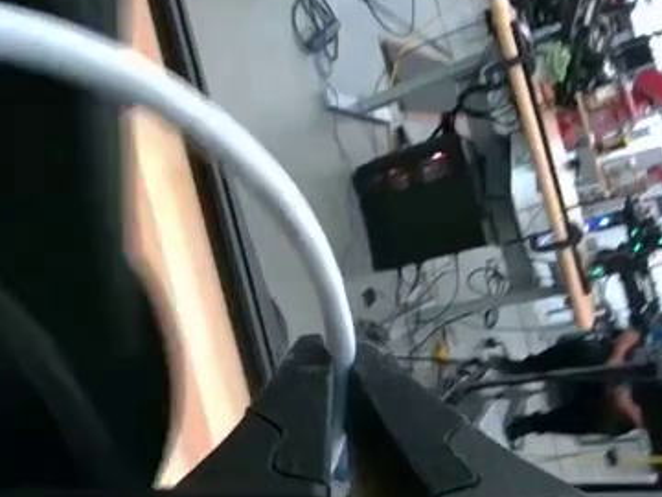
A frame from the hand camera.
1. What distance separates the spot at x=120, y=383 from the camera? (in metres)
0.076 metres
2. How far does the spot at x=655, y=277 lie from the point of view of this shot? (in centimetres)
246.0 centimetres
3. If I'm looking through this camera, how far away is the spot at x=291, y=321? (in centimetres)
191.4 centimetres
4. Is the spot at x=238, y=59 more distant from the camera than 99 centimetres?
yes
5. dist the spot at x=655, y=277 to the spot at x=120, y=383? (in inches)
107.2 inches
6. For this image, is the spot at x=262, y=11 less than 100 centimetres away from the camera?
no
